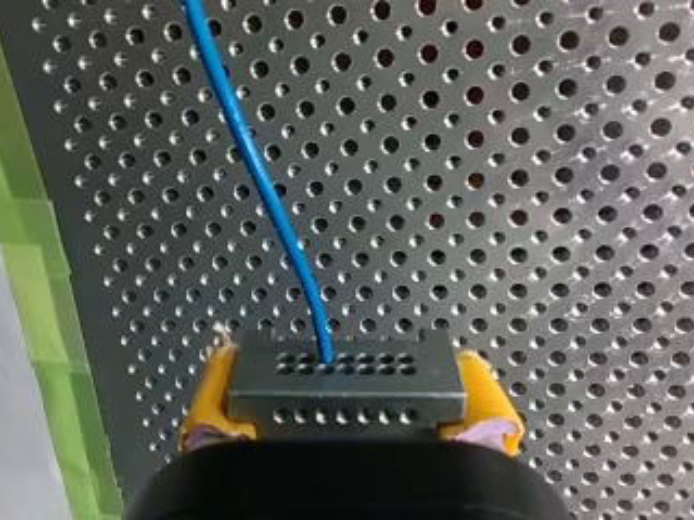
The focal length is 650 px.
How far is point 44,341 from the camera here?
0.41 metres

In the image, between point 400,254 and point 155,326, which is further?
point 155,326

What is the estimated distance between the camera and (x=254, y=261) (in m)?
0.36

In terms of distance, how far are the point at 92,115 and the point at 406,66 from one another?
164mm

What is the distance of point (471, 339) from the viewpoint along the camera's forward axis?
0.35 m

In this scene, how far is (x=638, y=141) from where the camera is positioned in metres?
0.30

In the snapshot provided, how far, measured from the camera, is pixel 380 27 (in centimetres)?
29.8

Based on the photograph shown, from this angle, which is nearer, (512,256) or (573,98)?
(573,98)

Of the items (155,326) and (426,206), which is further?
(155,326)

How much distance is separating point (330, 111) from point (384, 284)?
95 millimetres

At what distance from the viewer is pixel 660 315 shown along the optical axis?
1.087 ft

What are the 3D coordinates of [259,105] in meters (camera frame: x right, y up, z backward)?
(-0.043, 0.076, -0.322)

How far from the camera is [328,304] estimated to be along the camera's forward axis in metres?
0.36

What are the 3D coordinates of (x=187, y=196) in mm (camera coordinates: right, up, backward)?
(-85, 34, -348)

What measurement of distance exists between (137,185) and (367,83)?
0.14 metres

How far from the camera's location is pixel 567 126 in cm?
30.5

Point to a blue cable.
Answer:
[261,180]

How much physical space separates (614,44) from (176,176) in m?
0.22
